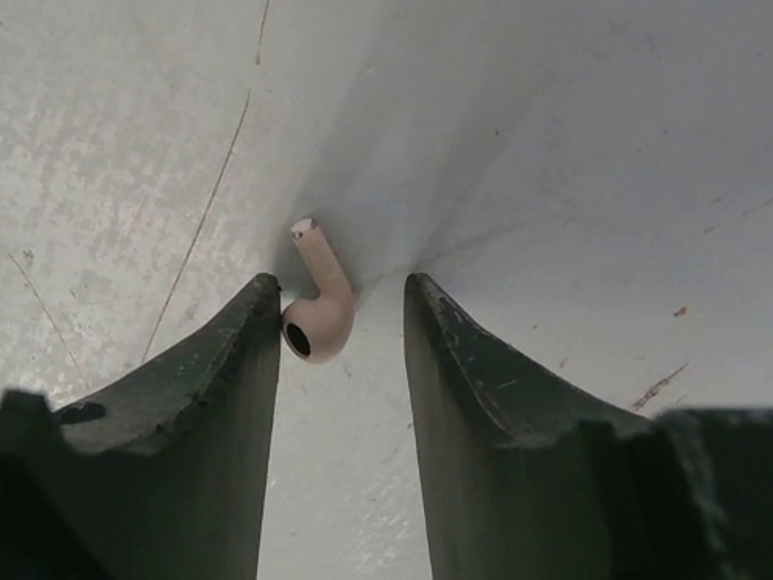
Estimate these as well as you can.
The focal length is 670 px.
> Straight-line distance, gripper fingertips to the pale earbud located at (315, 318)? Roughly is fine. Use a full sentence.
Measured at the fingertips, my distance to the pale earbud located at (315, 318) is 9 millimetres.
